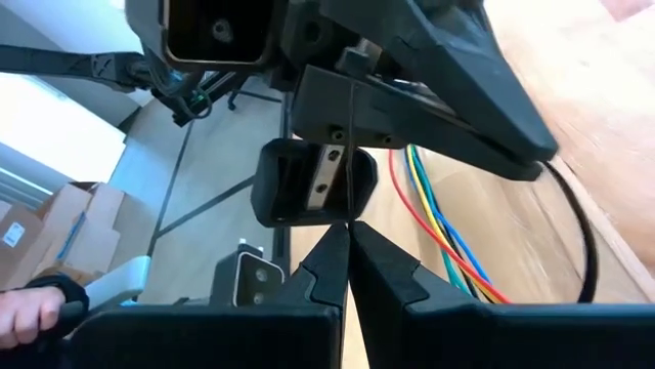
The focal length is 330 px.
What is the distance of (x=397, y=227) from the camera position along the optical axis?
0.729 feet

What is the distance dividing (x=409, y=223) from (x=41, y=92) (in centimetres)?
430.4

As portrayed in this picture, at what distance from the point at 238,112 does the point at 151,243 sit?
1.051 meters

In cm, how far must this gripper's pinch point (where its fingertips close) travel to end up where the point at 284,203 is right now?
6.0

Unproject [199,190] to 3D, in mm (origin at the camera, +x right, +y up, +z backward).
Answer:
(-807, -35, -2100)

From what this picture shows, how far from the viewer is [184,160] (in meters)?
2.479

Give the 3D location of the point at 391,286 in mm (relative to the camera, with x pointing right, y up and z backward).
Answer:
(13, -20, -65)

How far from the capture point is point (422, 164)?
0.780 feet

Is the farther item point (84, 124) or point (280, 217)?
point (84, 124)

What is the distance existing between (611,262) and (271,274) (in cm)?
19.6

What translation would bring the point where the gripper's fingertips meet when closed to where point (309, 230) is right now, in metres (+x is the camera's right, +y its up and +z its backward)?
(-0.024, -0.018, -0.161)

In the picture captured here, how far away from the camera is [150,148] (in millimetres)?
3069

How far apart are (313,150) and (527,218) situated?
122 mm

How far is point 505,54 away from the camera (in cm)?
24.3

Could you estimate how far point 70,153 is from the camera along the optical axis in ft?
10.849

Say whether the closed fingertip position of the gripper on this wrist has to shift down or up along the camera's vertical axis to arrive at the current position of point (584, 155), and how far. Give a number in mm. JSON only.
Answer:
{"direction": "up", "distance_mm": 34}

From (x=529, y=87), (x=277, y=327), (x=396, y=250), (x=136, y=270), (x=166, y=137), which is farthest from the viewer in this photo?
(x=166, y=137)

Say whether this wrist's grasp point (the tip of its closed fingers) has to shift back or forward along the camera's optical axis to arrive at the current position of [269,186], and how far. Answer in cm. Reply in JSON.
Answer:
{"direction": "forward", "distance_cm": 4.7}

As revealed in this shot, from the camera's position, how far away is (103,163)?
137.77 inches

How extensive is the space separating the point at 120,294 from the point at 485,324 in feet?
2.894

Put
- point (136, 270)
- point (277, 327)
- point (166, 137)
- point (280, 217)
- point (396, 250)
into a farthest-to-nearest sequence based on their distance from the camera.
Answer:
1. point (166, 137)
2. point (136, 270)
3. point (280, 217)
4. point (396, 250)
5. point (277, 327)

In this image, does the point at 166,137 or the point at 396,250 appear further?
the point at 166,137

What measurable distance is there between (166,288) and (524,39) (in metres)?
1.891

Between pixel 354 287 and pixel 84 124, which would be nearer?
pixel 354 287

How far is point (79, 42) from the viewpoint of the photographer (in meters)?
3.090

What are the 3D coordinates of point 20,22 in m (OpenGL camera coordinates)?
(-2.705, 1.437, -2.918)

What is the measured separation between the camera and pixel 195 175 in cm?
222.7
